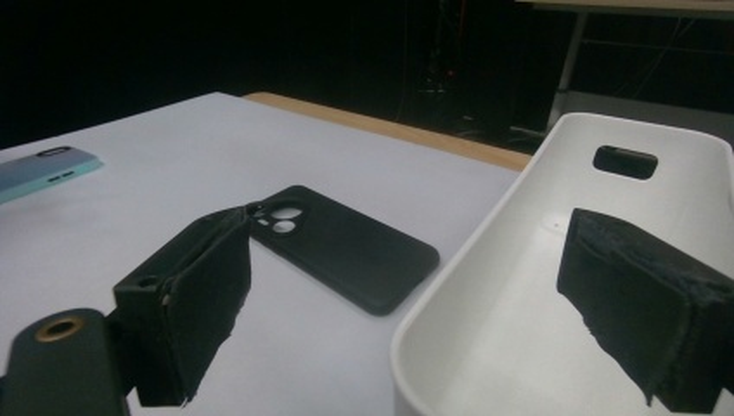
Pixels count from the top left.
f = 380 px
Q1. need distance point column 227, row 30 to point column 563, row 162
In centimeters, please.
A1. 138 cm.

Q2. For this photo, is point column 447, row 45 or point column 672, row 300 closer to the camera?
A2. Point column 672, row 300.

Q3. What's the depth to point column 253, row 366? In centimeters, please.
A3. 21 cm.

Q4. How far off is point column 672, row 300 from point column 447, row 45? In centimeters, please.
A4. 203 cm.

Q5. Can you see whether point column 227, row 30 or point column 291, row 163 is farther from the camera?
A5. Point column 227, row 30.

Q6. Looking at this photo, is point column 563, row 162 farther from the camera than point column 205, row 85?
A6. No.

